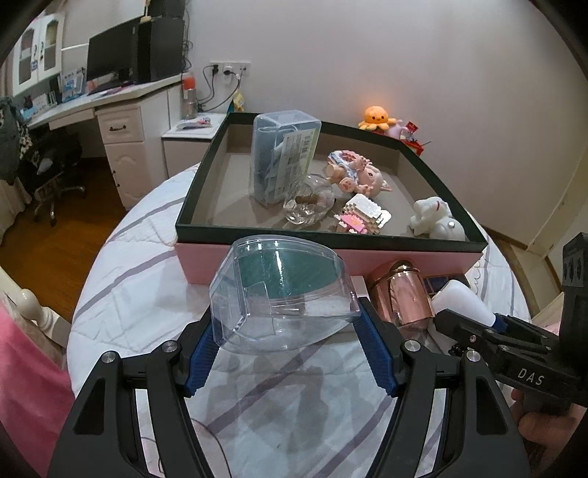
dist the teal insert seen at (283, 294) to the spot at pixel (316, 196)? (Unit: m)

0.158 m

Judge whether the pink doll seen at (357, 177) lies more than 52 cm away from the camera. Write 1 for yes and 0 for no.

0

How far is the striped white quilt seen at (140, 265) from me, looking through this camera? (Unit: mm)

157 mm

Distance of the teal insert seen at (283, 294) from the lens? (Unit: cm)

6.9 cm

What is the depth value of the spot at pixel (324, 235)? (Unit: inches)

5.3 in

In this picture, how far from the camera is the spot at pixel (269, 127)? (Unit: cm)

16.8 cm

